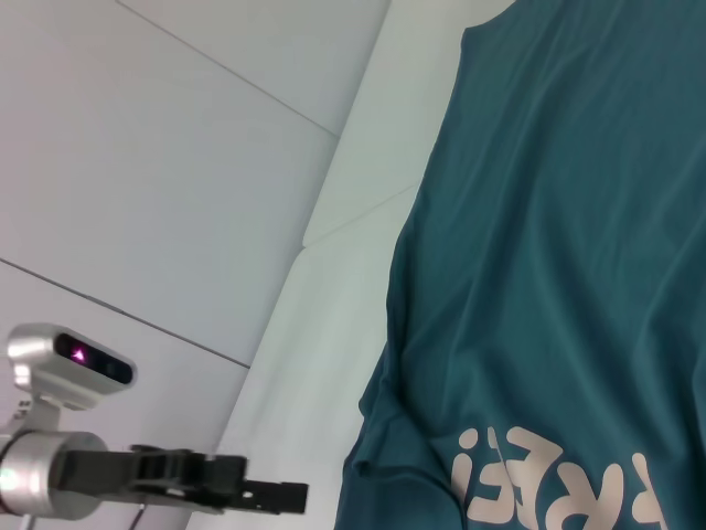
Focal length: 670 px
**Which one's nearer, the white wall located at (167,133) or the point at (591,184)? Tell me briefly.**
It looks like the point at (591,184) is nearer.

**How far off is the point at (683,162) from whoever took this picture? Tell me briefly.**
Roughly 36.1 cm.

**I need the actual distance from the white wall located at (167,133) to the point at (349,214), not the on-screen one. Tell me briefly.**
That's roughly 30.2 cm.

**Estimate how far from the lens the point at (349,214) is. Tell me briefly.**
It's 83.5 cm away.

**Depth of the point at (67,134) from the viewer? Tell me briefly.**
It's about 88.1 cm away.

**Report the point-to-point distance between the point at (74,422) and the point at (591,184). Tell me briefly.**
68.7 cm or so.

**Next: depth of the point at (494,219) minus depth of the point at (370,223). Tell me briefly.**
I'd say -27.1 cm.

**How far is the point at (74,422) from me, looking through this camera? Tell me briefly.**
The point at (74,422) sits about 83.1 cm away.

